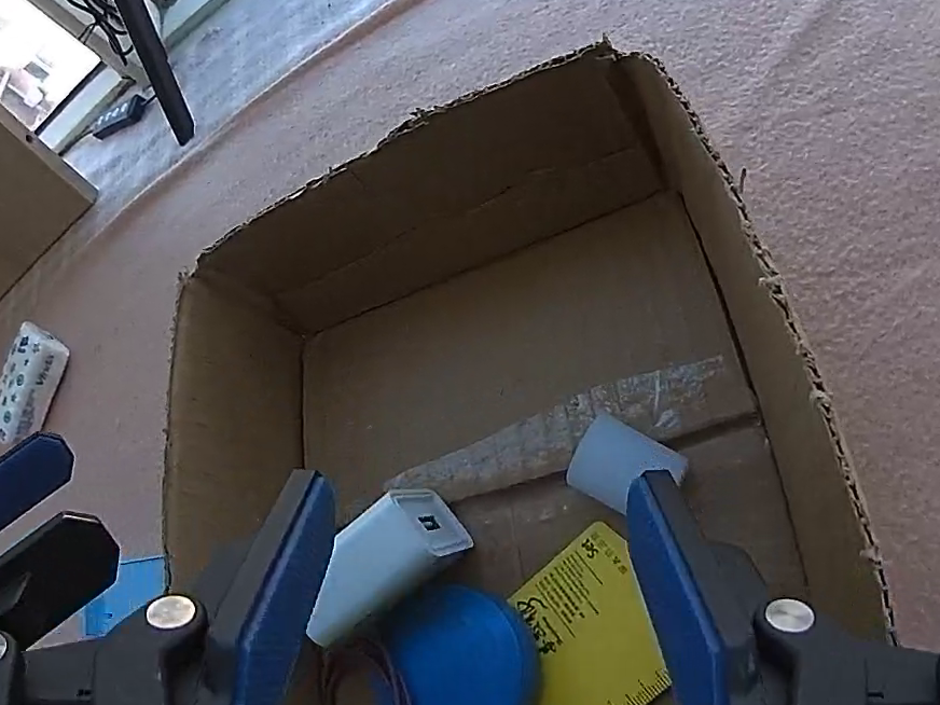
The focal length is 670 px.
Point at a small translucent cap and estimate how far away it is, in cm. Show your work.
Position in the image: (621, 460)
Edge pixels: (605, 507), (646, 435)
Size in pixels = √((646 − 605)² + (507 − 435)²) = 83 px
Physical size ≈ 2.2 cm
Distance from the camera = focal length × physical size ÷ size in pixels = 670 × 2.2 ÷ 83 = 17.8 cm
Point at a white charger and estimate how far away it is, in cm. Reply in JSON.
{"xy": [384, 563], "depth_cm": 16.4}
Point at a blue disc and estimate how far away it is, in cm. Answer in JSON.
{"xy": [459, 665], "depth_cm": 15.9}
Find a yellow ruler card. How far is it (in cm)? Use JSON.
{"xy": [599, 627], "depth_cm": 16.2}
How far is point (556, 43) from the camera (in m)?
0.27
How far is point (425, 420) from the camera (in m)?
0.21
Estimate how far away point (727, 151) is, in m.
0.21
